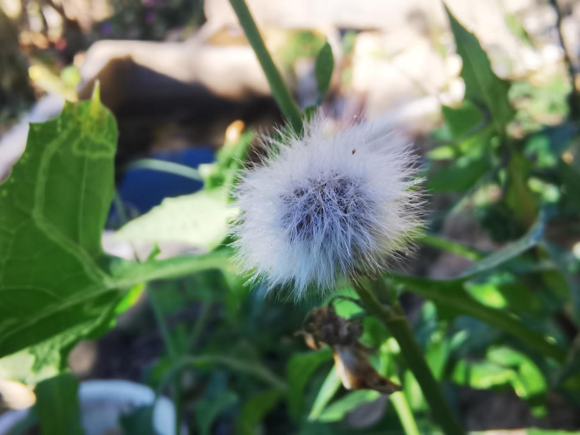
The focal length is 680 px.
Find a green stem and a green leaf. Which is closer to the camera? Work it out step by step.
Green stem: pixel (224, 363), depth ≈ 16.6 cm
Green leaf: pixel (476, 310), depth ≈ 11.9 cm
Depths: 11.9 < 16.6
Closer: green leaf
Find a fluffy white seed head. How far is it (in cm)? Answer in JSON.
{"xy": [327, 206], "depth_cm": 9.6}
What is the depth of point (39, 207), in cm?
11.2
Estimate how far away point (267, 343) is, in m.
0.22
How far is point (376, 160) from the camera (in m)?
0.10
